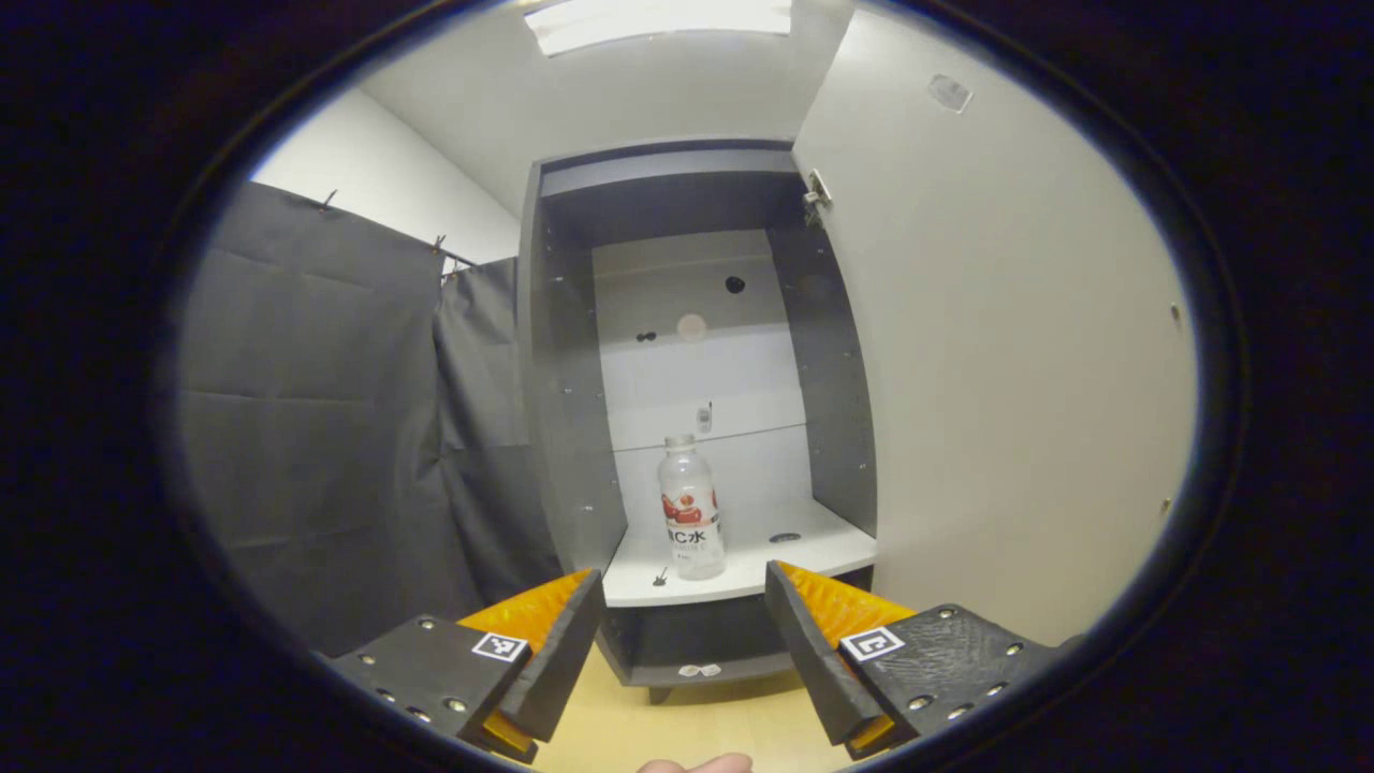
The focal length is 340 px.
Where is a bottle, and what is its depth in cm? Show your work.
Position in the image: (684, 470)
Endpoints: (664, 511), (715, 502)
Span in pixels = sqrt((715 - 664)^2 + (511 - 502)^2) = 52 px
Real span: about 6.0 cm
Distance = focal length * real span / span in pixels = 340 * 6.0 / 52 = 39.2 cm
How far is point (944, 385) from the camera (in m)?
0.23
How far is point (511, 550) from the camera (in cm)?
88.9
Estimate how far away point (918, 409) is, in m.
0.26
